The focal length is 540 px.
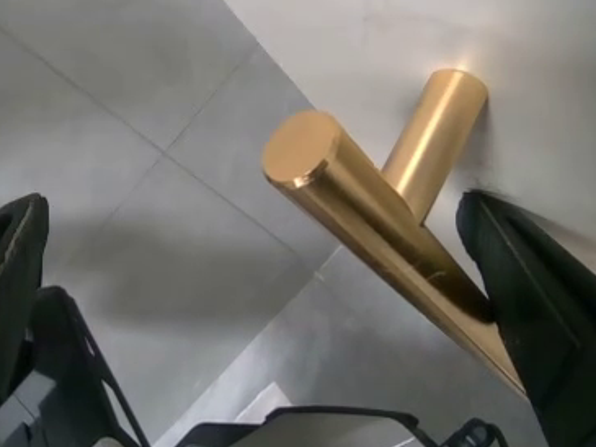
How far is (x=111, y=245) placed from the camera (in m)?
0.66

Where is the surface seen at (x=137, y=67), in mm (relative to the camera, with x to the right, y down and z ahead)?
(-165, -162, 534)

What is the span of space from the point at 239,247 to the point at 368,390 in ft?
0.97

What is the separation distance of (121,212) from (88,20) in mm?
236

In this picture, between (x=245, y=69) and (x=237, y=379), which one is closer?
(x=245, y=69)

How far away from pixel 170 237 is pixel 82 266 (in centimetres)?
12.0

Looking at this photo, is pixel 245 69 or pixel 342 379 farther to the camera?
pixel 342 379

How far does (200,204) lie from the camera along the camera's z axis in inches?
26.73

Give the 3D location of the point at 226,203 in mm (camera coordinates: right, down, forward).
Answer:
(-95, -27, 697)

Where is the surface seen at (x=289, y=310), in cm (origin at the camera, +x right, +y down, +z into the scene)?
(-1.6, 15.1, 92.6)

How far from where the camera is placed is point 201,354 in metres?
0.87

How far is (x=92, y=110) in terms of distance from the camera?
1.762ft

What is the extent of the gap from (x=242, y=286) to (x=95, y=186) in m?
0.30

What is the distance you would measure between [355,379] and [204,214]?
36.3 cm

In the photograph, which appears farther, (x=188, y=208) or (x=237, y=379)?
(x=237, y=379)

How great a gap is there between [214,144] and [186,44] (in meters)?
0.13

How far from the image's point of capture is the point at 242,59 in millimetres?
587

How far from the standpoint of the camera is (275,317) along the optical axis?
903 millimetres

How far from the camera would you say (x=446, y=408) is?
75.0 cm

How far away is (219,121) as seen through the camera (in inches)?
24.37

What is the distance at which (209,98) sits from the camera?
0.60 metres
